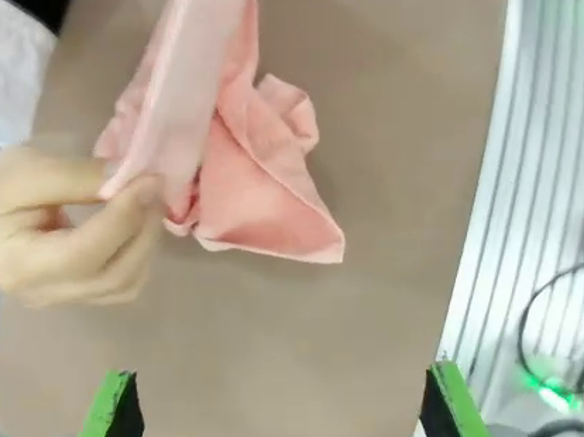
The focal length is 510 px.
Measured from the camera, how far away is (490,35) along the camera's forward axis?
1.903 feet

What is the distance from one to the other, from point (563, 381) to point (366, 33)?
22.29 inches

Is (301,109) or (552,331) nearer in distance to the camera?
(301,109)

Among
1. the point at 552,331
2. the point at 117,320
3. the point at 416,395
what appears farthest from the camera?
the point at 552,331

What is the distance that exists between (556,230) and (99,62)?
2.274ft

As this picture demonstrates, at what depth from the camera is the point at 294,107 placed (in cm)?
60.2

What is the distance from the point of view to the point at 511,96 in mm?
704

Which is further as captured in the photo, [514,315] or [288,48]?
[514,315]

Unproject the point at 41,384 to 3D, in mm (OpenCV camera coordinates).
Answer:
(-356, 233, 640)

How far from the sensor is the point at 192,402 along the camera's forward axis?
24.05 inches

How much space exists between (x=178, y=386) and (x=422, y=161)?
410mm

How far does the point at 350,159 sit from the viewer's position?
0.596 metres

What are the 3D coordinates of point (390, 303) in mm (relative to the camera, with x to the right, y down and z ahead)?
(115, 99, 584)

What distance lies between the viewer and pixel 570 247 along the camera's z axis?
684 mm

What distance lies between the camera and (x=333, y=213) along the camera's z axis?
1.955 feet

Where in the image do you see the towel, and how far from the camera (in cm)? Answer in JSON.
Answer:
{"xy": [244, 159], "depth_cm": 55.1}

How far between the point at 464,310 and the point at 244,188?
0.374m

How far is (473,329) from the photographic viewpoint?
27.58 inches
